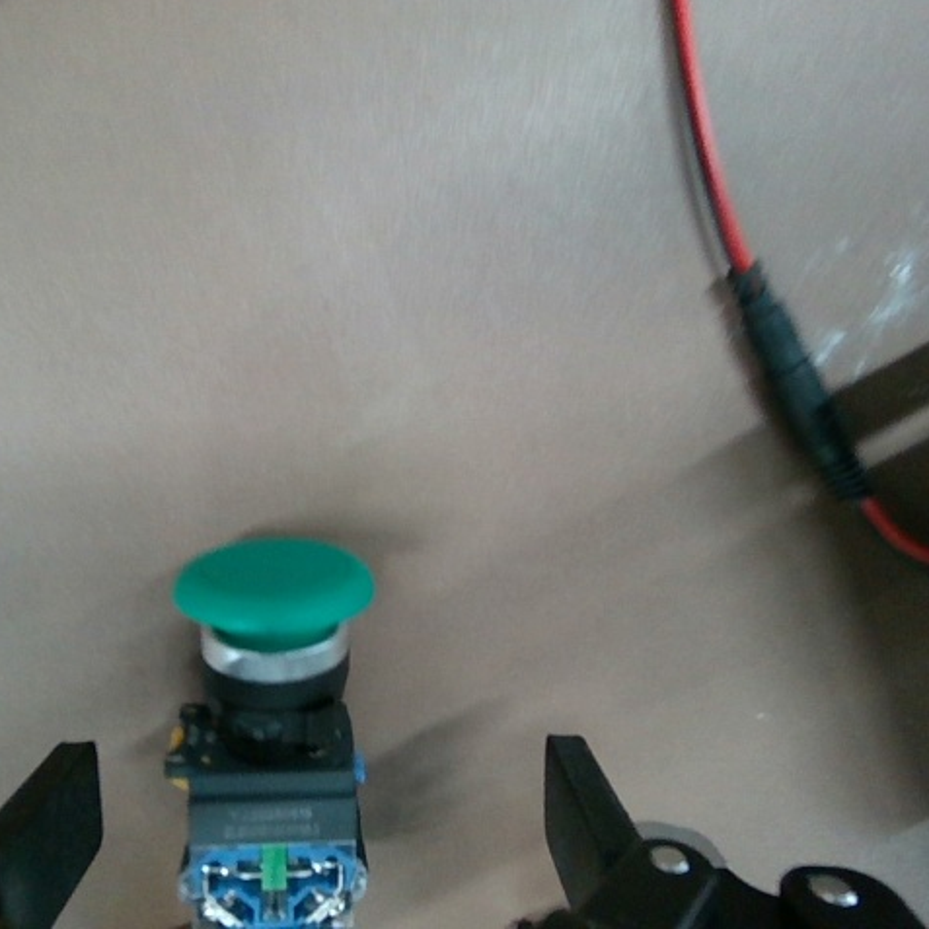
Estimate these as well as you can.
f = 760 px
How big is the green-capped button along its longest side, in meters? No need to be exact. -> 0.04 m.
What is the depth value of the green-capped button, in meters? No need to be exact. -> 0.14 m.
